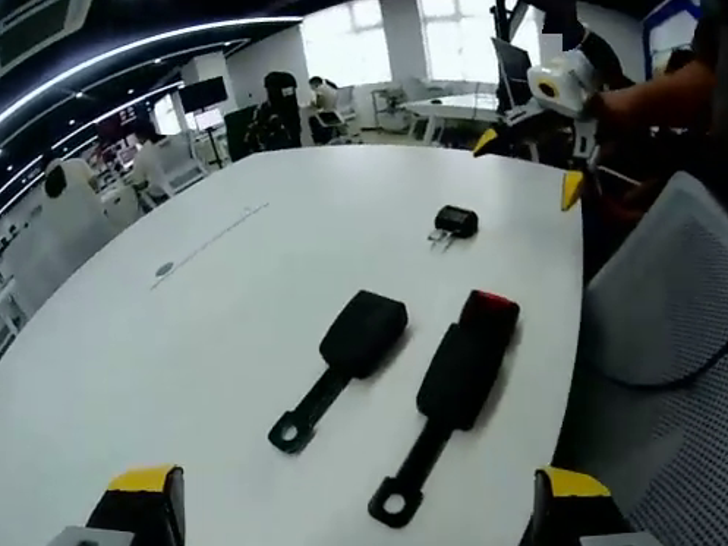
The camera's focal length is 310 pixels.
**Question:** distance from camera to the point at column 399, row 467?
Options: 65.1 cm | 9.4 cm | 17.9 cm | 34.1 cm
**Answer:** 17.9 cm

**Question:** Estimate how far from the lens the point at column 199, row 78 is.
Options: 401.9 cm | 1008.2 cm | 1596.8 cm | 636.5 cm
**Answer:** 401.9 cm

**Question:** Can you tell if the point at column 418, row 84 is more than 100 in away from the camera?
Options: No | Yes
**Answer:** Yes

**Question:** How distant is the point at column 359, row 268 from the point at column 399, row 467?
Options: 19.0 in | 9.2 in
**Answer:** 9.2 in

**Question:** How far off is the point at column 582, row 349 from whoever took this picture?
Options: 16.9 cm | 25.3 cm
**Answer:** 25.3 cm

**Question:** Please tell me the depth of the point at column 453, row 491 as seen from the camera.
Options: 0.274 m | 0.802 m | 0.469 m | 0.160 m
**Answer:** 0.160 m

